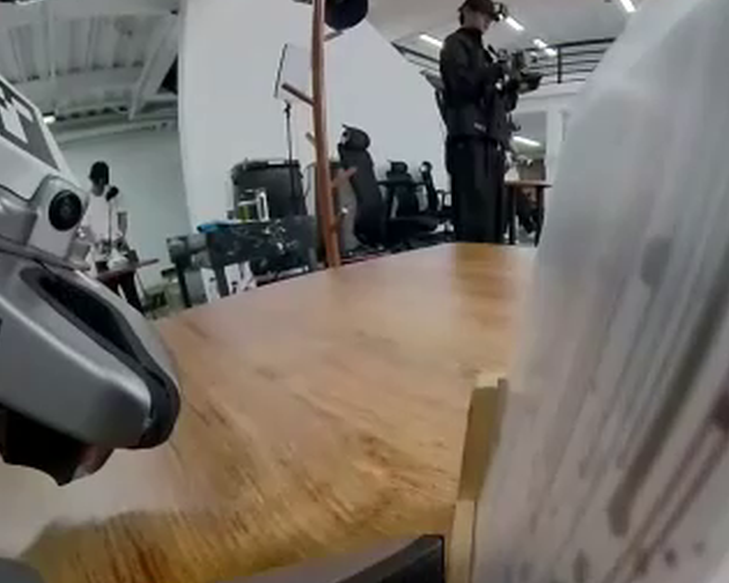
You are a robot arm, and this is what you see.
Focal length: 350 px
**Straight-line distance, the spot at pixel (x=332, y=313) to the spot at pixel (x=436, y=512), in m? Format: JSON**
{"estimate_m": 0.325}

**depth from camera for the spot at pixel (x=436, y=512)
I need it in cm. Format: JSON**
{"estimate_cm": 11.9}

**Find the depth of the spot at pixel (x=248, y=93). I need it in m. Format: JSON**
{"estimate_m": 3.077}

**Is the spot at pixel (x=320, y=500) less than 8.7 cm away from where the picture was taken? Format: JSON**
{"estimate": false}

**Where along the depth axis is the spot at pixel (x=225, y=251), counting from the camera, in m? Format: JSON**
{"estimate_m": 1.543}

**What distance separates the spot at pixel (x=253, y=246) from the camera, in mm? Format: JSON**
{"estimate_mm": 1593}

